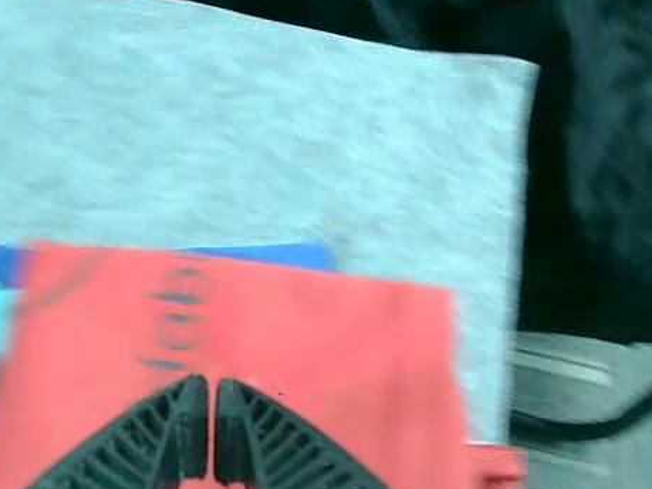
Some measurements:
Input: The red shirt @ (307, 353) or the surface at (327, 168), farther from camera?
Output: The surface at (327, 168)
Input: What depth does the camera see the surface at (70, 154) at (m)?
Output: 0.287 m
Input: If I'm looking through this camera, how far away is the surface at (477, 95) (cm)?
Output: 32.5 cm
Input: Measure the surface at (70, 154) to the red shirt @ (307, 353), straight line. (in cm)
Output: 15.4 cm
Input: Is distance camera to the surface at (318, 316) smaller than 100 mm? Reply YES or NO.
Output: NO
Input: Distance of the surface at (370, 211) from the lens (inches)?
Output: 11.5 in
